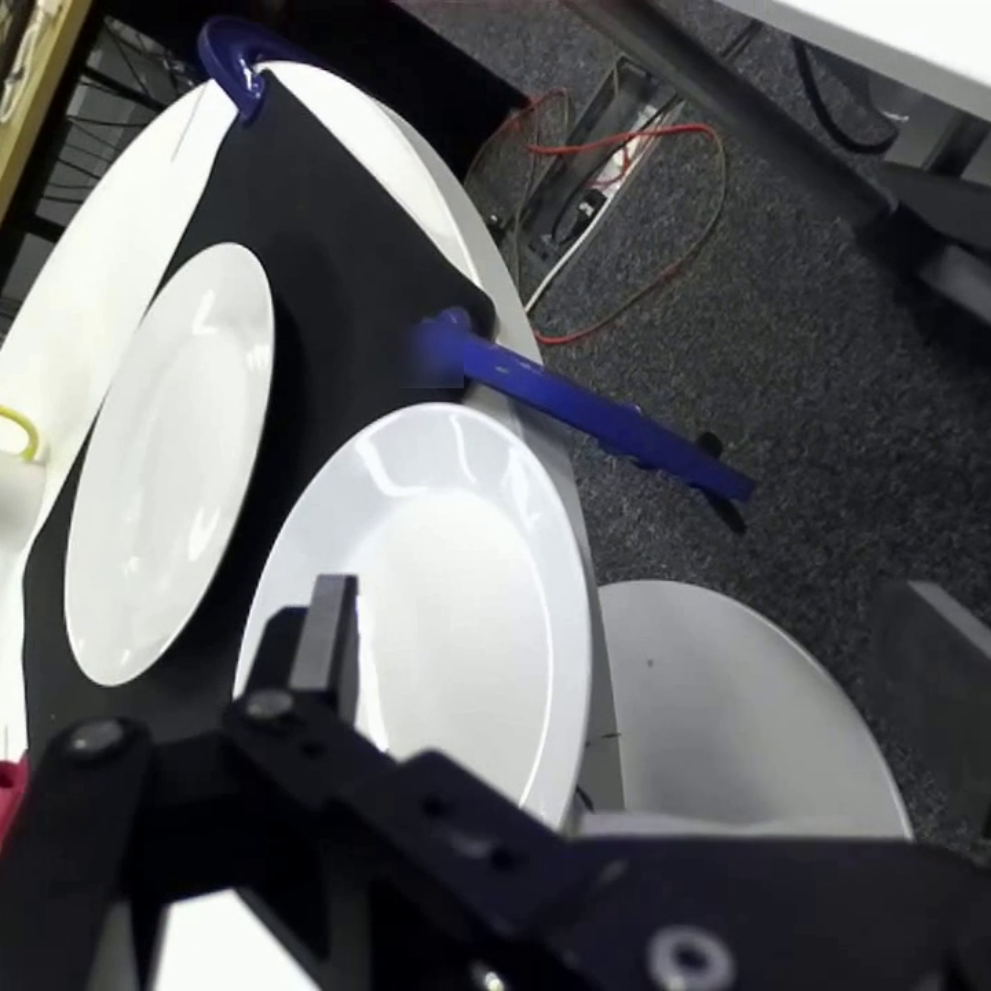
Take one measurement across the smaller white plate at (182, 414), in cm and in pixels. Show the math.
Real size ≈ 23.9 cm
Edge pixels: (100, 684), (236, 243)
Apparent size = √((236 − 100)² + (684 − 243)²) = 461 px
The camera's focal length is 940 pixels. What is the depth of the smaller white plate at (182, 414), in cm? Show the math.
Depth = focal length × real size / apparent size = 940 × 23.9 / 461 = 48.7 cm
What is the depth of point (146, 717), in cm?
48.5
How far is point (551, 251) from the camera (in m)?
1.529
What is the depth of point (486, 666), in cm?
29.6
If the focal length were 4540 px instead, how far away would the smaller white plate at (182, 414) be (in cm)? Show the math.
Depth = focal length × real size / apparent size = 4540 × 23.9 / 461 = 235.4 cm
